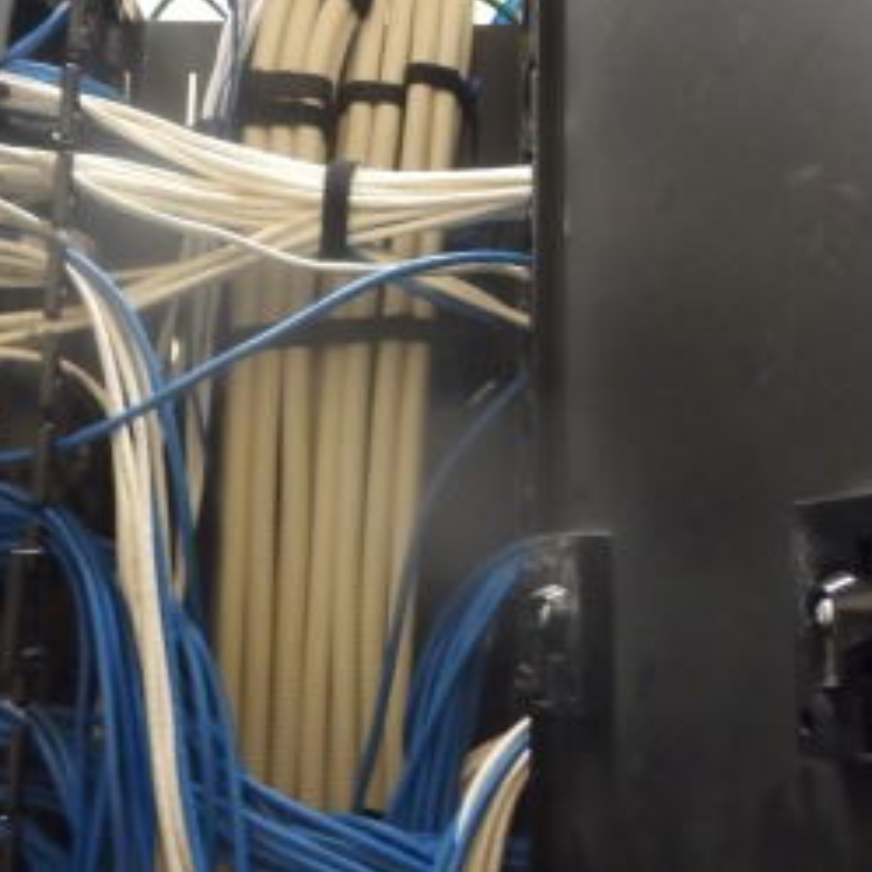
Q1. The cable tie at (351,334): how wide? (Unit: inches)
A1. 4.3in

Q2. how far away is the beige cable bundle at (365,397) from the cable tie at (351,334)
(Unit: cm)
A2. 3.2cm

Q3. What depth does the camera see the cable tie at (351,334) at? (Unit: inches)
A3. 30.2in

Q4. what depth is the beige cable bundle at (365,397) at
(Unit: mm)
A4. 771mm

